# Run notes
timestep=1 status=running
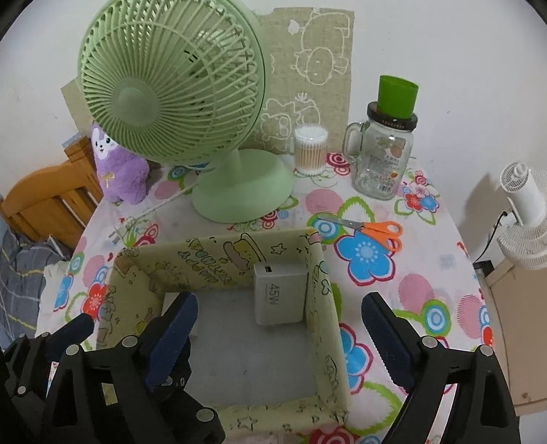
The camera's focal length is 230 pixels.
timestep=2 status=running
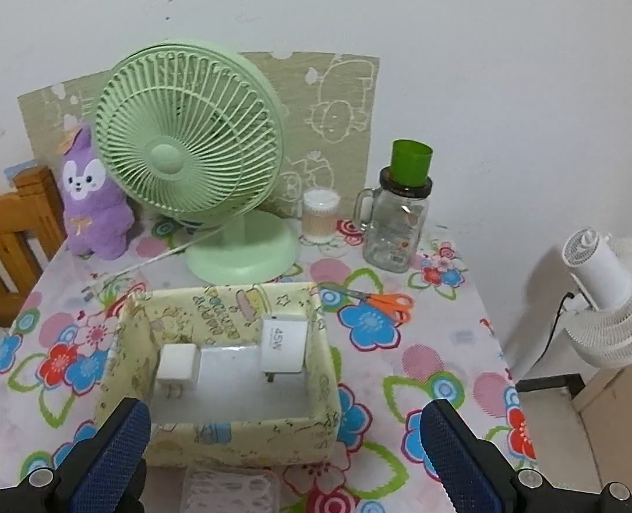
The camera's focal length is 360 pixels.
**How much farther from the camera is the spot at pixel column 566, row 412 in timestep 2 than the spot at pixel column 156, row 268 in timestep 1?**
87.6 cm

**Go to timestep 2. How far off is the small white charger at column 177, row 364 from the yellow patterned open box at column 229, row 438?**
14.1 cm

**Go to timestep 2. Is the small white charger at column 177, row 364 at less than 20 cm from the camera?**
no

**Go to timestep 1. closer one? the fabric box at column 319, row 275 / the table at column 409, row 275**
the fabric box

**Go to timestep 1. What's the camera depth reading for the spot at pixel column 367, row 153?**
28.7 cm

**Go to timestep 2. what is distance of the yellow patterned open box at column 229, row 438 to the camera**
23.2 cm

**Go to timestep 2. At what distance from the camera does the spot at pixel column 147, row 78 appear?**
27.1 cm

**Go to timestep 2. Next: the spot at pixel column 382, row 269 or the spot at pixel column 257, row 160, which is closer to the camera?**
the spot at pixel column 257, row 160

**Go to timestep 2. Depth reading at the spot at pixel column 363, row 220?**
52.8 cm

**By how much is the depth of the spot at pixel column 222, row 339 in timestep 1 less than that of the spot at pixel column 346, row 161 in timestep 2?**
35.7 cm

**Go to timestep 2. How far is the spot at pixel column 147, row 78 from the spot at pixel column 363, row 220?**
35.4 cm

